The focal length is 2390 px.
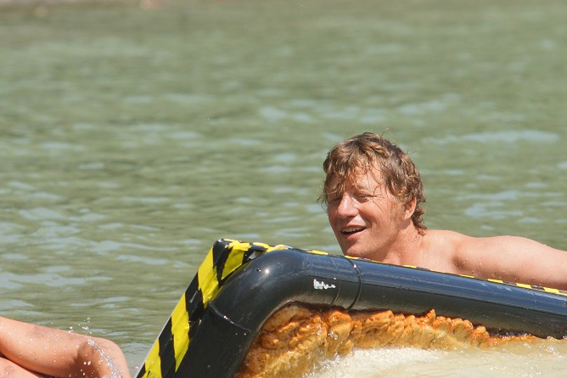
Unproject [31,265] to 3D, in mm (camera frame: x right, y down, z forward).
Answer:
(-1398, 424, 13245)

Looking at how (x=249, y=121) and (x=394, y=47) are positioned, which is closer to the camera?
(x=249, y=121)

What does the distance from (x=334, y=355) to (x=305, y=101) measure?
1270cm

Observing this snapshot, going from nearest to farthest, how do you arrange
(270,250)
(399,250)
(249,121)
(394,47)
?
(270,250)
(399,250)
(249,121)
(394,47)

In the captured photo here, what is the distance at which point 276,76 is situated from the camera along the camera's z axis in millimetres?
23073

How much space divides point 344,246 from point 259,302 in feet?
6.17

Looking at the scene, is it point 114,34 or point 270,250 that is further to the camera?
point 114,34

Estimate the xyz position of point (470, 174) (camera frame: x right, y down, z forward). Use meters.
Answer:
(1.28, -0.10, 16.40)

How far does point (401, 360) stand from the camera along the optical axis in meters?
8.63

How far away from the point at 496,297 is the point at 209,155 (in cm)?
915

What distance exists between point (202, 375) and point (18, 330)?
1.41 meters

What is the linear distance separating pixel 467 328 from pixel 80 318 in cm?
330

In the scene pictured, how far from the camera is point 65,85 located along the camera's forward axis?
2278cm

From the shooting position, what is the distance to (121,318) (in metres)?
11.5

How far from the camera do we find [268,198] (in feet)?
51.2

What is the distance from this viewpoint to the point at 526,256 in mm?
9520

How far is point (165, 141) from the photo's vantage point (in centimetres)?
1865

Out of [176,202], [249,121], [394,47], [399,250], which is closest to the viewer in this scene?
[399,250]

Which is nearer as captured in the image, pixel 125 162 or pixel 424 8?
pixel 125 162

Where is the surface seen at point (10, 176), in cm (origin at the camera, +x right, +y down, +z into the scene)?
(-193, -9, 1685)

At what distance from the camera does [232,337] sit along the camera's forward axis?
8003 mm

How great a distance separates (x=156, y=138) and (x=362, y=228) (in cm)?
935

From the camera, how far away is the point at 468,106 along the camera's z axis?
20.2m
